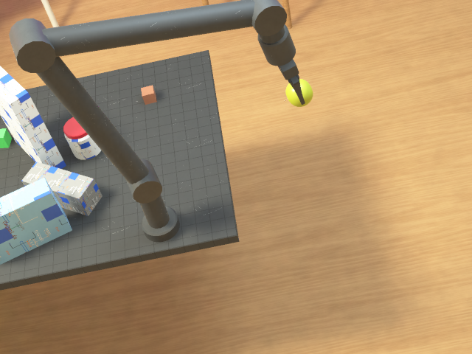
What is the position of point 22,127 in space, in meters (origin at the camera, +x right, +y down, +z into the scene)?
(-0.547, -0.127, 1.943)

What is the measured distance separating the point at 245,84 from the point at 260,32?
166.0 centimetres

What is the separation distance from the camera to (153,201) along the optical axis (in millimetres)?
1794

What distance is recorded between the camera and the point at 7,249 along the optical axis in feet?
6.237

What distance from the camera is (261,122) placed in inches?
118.92

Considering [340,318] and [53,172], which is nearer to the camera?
[53,172]

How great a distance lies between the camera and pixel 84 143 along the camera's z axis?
2.059m

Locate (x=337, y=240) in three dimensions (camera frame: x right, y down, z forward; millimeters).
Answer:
(348, 216, 2603)

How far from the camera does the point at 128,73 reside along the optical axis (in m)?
2.320

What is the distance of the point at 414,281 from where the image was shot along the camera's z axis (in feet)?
8.040

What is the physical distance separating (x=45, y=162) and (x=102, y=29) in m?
0.726

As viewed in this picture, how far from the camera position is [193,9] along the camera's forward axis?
148.1 cm

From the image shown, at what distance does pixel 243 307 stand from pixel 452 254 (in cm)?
71.0

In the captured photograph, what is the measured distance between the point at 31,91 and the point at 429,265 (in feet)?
4.549

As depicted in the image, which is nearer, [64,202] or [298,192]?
[64,202]

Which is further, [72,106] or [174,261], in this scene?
[174,261]

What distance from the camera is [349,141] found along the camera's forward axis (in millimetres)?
2880
